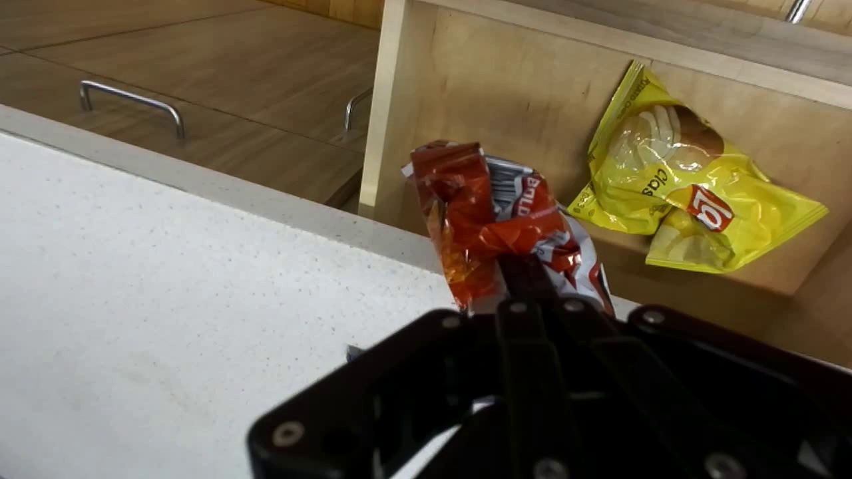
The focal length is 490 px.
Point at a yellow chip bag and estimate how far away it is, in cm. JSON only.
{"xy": [705, 179], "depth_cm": 35.3}
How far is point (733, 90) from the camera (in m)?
0.36
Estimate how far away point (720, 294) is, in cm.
42.8
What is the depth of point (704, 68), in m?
0.26
